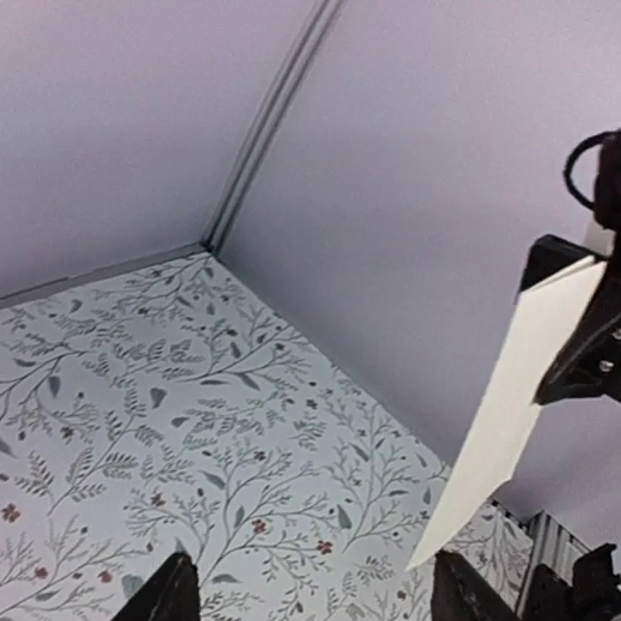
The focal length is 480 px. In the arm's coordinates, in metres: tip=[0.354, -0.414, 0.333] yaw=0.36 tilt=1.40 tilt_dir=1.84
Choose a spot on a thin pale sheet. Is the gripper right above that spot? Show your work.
Thin pale sheet: pixel (549, 311)
Spot straight below the gripper: below the image
Gap right in the image ~ 0.066 m
Gap up in the image ~ 0.084 m
Image right, in the arm's axes = (cos(yaw), sin(yaw)) = (cos(0.36), sin(0.36)) = (0.936, 0.352)
Image up, in the arm's axes = (-sin(yaw), cos(yaw)) = (-0.352, 0.936)
Move = gap right * image right + gap up * image up = 0.066 * (0.936, 0.352) + 0.084 * (-0.352, 0.936) = (0.032, 0.102) m
Target = tip + move = (0.354, -0.414) + (0.032, 0.102) = (0.386, -0.312) m
Distance to move = sqrt(0.032**2 + 0.102**2) = 0.107 m
Lined up (within 0.02 m)? 0.107 >= 0.02, so no
